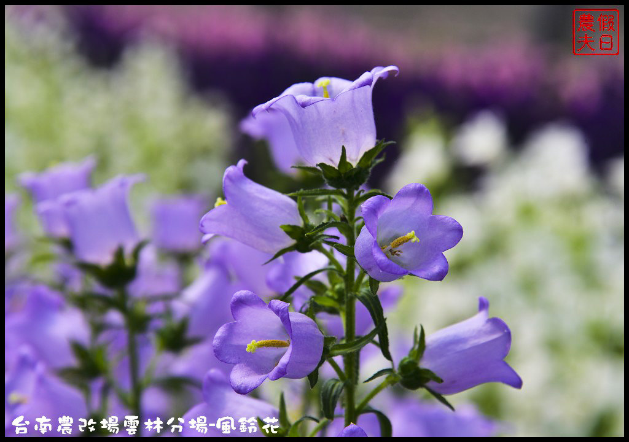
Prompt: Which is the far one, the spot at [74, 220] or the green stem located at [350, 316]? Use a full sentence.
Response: Out of the spot at [74, 220] and the green stem located at [350, 316], the one further from the camera is the spot at [74, 220].

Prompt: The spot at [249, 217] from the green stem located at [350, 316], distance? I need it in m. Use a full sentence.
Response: A string stretched from the spot at [249, 217] to the green stem located at [350, 316] would measure 0.063 m.

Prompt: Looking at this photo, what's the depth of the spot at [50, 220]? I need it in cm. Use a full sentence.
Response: The spot at [50, 220] lies at roughly 61.9 cm from the camera.

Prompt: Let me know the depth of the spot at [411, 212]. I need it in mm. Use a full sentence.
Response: From the lens, the spot at [411, 212] is about 430 mm away.

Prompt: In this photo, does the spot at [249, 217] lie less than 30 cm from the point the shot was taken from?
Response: No.

